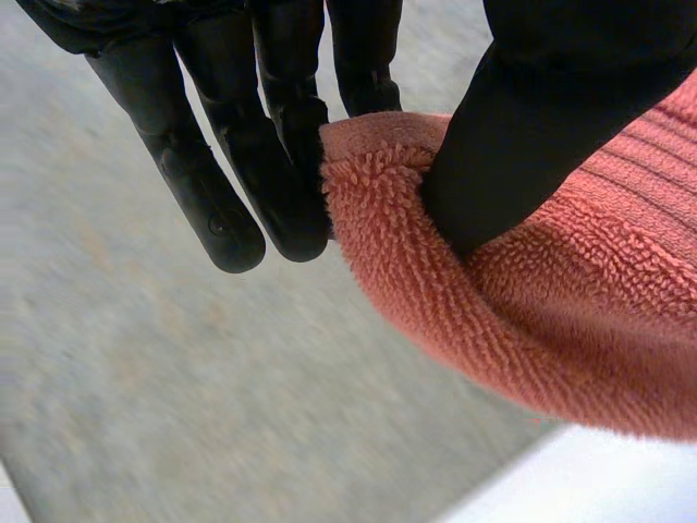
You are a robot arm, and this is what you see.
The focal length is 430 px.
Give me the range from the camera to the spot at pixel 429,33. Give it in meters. 0.718
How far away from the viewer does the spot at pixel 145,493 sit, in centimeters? 56.6
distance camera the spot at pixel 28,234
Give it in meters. 0.597
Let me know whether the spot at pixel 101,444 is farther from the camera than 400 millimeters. yep
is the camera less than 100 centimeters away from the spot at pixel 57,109 yep
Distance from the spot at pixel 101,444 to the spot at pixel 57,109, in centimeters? 48.5
